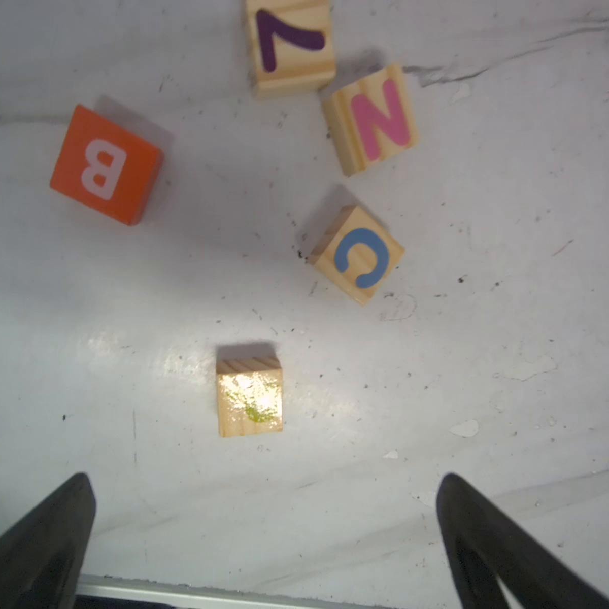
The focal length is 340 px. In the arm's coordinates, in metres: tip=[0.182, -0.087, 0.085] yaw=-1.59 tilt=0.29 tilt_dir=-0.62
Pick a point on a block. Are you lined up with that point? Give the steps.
Block: at (106, 170)
Going straight down, the gripper lands at: (247, 388)
Error right in the image ≈ -0.049 m
Error up in the image ≈ 0.085 m
Image right, in the arm's axes = (cos(yaw), sin(yaw)) = (cos(-1.59), sin(-1.59)) = (-0.019, -1.000)
Image up, in the arm's axes = (-sin(yaw), cos(yaw)) = (1.000, -0.019)
Move = error right × image right + error up × image up = -0.049 × (-0.019, -1.000) + 0.085 × (1.000, -0.019) = (0.086, 0.047) m
Target = tip + move = (0.182, -0.087) + (0.086, 0.047) = (0.268, -0.040) m
Distance to move = √(0.086² + 0.047²) = 0.098 m
Lined up (within 0.02 m)? 0.098 ≥ 0.02, so no
